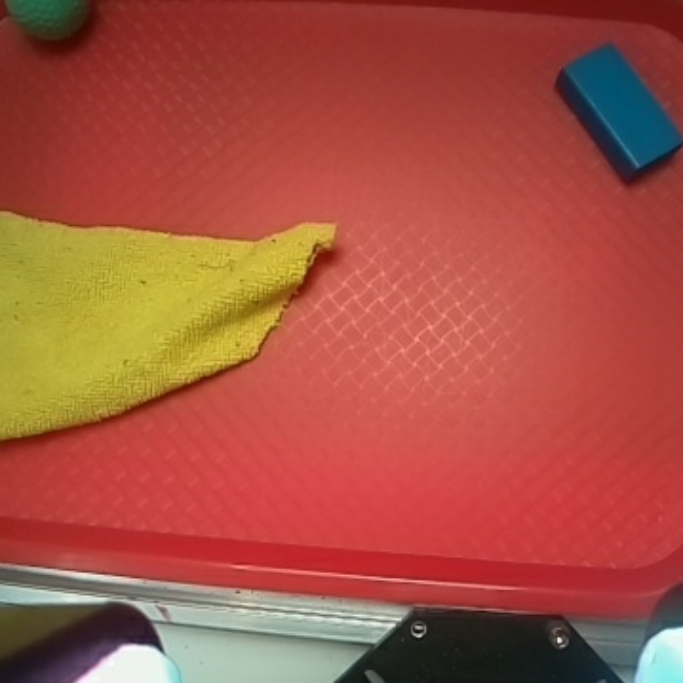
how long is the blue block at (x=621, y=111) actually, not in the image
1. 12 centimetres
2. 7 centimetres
2
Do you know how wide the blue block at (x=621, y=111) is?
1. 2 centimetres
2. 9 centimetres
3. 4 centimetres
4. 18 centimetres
3
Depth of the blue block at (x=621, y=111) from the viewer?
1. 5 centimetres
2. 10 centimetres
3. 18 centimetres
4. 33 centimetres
4
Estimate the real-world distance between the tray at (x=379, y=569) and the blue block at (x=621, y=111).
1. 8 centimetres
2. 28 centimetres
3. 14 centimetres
2
